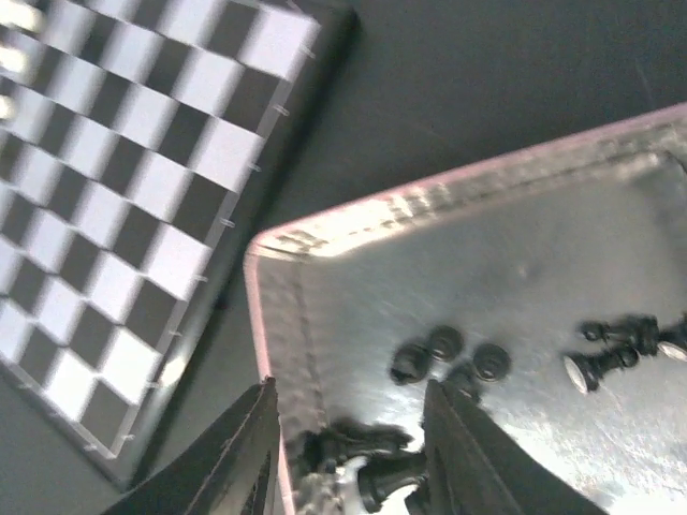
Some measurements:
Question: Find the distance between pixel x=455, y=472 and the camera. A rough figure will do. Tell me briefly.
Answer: Estimated at 7 cm.

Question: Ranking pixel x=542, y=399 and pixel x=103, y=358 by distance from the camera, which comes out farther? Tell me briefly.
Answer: Pixel x=103, y=358 is more distant.

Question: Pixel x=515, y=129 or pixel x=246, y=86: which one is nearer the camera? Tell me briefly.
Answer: I'd say pixel x=515, y=129.

